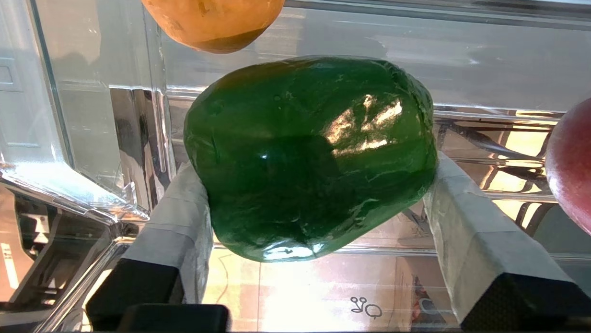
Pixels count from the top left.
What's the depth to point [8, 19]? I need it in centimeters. 10.2 cm
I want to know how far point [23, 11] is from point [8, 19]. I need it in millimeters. 6 mm
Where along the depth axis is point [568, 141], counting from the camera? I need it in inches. 5.6 in
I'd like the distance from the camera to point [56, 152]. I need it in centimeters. 11.9 cm
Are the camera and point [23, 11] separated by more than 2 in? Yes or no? Yes
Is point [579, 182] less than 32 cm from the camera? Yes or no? Yes
